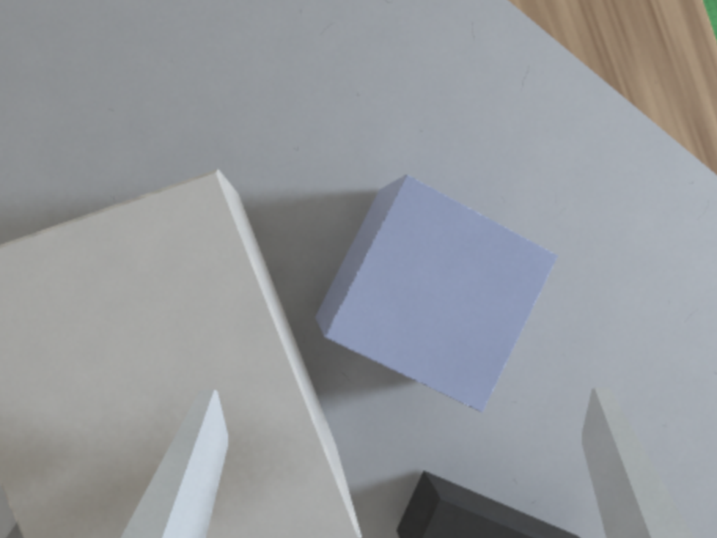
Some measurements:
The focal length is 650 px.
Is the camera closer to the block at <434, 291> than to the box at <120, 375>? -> no
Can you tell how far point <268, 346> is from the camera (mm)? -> about 154 millimeters
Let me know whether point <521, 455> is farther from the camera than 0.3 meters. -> no
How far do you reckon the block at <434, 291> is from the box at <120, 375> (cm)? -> about 8.5 centimeters
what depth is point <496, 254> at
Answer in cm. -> about 18.6 centimeters
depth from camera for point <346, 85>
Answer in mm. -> about 230 millimeters
